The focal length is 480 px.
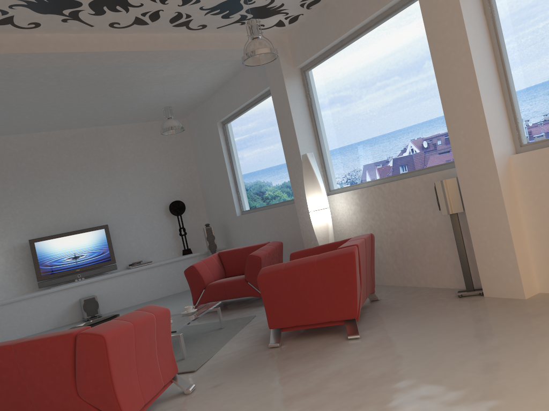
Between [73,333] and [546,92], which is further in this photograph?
[546,92]

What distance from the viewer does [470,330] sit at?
3498 millimetres

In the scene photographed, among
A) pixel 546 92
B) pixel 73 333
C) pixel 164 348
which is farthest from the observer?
pixel 546 92

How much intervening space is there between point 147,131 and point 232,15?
480 cm

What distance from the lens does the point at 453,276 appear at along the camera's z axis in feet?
15.8

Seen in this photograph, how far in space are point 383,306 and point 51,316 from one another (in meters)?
5.94

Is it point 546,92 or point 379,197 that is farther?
point 379,197

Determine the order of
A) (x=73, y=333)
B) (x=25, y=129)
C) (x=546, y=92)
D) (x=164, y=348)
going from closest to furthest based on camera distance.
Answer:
(x=73, y=333) < (x=164, y=348) < (x=546, y=92) < (x=25, y=129)

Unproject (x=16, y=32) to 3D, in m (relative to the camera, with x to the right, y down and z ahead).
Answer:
(-2.62, -1.77, 4.84)

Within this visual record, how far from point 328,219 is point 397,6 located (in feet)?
8.28

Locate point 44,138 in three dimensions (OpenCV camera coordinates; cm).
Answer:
(-428, -124, 885)

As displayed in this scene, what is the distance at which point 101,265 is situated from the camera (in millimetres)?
8851

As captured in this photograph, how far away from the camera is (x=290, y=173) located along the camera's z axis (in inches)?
264

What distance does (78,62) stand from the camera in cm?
543

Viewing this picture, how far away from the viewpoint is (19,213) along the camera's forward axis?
8505 millimetres

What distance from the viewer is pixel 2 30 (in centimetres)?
474

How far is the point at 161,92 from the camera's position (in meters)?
7.99

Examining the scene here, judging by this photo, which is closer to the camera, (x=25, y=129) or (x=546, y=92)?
(x=546, y=92)

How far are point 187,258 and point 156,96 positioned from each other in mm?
3147

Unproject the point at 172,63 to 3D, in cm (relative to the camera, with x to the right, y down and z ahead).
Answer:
(-145, -201, 673)

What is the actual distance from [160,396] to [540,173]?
11.4 feet

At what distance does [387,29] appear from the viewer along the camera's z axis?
5.13 m

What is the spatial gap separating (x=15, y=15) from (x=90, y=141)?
16.1 feet
